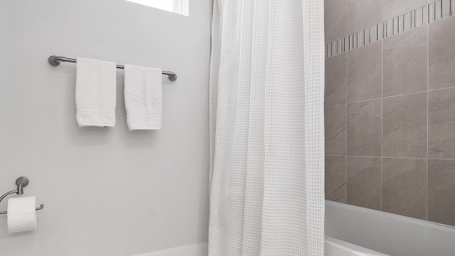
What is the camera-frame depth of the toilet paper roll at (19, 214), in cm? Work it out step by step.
Edge pixels: (21, 196), (21, 232)
Real size parallel to the image plane ≈ 17.4 cm
Apparent size = 232 - 196 = 36 px
Focal length ≈ 270 px
Distance = focal length · real size / apparent size = 270 · 17.4 / 36 = 130.5 cm
